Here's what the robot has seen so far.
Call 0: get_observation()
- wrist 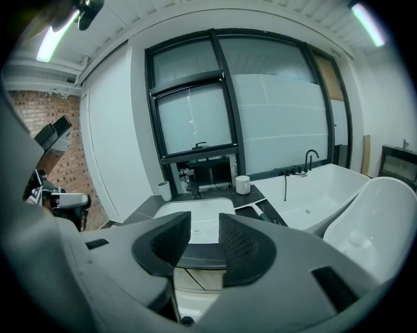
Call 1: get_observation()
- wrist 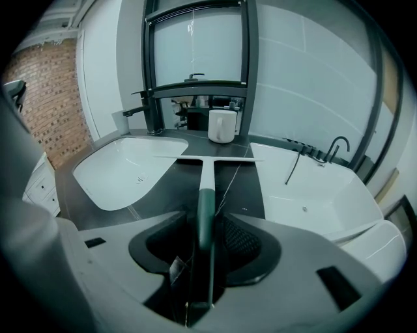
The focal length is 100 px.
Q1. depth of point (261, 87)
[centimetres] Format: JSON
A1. {"result_cm": 58.3}

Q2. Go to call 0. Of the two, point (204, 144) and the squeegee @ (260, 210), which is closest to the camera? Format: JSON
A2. {"result": "squeegee @ (260, 210)"}

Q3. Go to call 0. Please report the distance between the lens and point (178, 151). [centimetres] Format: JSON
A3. {"result_cm": 114.0}

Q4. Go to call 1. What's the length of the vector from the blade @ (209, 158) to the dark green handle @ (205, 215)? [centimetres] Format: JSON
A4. {"result_cm": 11.2}

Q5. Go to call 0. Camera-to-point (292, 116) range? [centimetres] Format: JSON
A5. {"result_cm": 92.2}

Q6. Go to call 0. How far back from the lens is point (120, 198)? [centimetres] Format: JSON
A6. {"result_cm": 100.4}

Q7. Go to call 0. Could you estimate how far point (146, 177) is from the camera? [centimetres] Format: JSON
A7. {"result_cm": 85.8}

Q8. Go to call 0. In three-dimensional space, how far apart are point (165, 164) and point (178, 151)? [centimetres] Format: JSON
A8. {"result_cm": 24.4}

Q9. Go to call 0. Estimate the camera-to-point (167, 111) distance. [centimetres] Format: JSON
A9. {"result_cm": 102.7}

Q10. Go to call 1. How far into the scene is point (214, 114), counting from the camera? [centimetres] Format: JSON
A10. {"result_cm": 25.3}

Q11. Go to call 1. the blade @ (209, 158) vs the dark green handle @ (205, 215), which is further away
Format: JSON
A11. {"result": "blade"}

